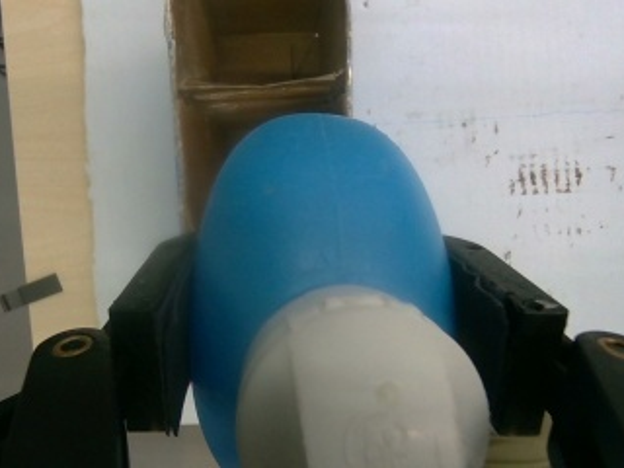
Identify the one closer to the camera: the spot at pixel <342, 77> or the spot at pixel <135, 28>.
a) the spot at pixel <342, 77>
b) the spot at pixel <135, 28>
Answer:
a) the spot at pixel <342, 77>
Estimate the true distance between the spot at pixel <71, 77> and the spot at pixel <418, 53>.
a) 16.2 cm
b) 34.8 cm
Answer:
b) 34.8 cm
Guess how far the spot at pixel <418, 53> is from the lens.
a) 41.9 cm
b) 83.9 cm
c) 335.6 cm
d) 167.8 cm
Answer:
a) 41.9 cm
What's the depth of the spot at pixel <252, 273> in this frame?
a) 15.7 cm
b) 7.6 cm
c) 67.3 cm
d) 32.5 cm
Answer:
b) 7.6 cm
